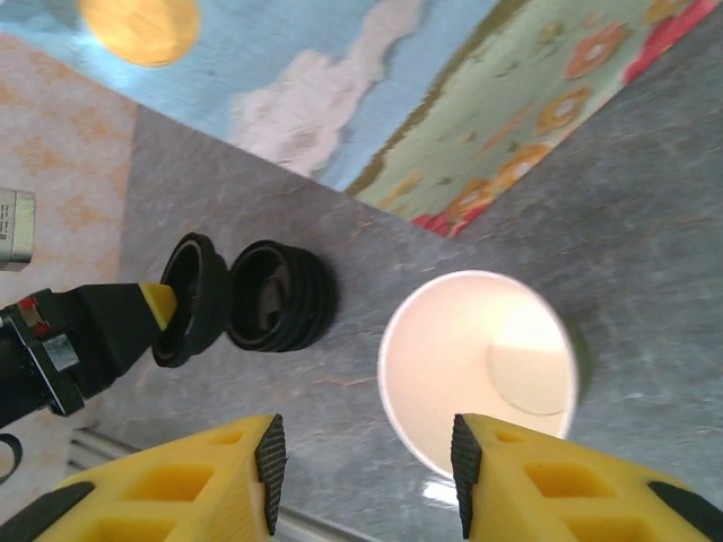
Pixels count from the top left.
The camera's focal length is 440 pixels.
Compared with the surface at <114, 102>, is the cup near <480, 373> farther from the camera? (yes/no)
no
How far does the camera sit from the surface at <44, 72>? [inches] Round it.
about 25 in
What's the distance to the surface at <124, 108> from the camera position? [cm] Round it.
about 74 cm
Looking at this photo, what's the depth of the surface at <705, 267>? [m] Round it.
about 0.23 m
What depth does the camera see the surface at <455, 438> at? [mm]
about 89 mm
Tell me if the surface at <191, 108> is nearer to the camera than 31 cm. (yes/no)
yes
